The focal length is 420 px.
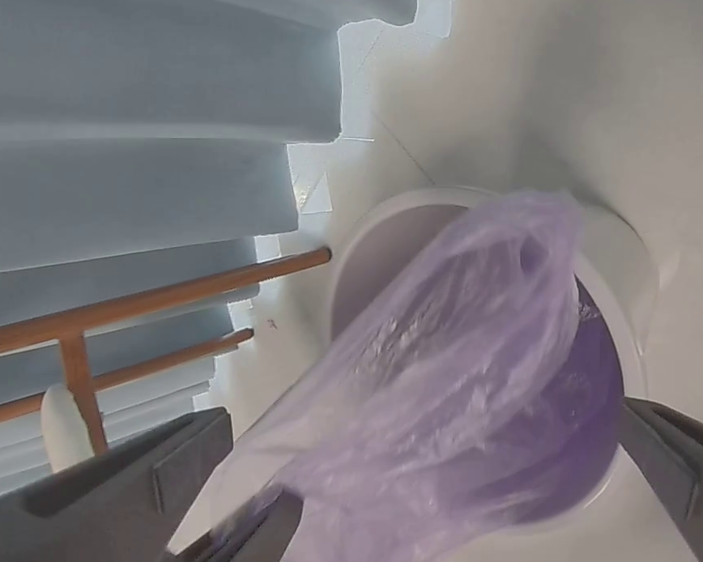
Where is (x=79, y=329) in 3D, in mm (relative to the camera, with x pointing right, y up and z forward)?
(-295, -59, 425)

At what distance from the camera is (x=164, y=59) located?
374 millimetres

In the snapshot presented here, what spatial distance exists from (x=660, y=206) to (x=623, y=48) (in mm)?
158

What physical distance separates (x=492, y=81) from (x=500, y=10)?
0.08m

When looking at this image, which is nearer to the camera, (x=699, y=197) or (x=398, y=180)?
(x=699, y=197)

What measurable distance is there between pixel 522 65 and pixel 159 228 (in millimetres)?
477

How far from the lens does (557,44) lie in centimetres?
34.5

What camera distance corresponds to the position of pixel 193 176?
21.53 inches

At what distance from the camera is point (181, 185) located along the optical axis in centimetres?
53.5

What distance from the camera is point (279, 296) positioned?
0.81 metres

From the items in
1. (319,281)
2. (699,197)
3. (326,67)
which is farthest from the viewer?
(319,281)

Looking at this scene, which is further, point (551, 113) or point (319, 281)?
point (319, 281)

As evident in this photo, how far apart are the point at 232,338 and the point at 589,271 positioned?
794mm

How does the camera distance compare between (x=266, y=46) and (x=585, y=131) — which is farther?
(x=266, y=46)

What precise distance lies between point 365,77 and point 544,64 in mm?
263

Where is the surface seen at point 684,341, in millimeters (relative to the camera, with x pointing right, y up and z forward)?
(315, -70, 325)

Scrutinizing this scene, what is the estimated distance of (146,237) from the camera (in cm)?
50.9

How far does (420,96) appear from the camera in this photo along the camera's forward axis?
48.3 cm

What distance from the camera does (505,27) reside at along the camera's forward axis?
379 millimetres

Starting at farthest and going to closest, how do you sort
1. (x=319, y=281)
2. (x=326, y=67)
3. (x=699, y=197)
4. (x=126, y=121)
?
(x=319, y=281), (x=326, y=67), (x=126, y=121), (x=699, y=197)

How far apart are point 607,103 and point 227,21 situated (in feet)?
1.36

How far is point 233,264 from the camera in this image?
75.5 cm

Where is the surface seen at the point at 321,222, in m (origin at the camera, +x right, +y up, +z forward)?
(-0.049, 0.093, 0.673)
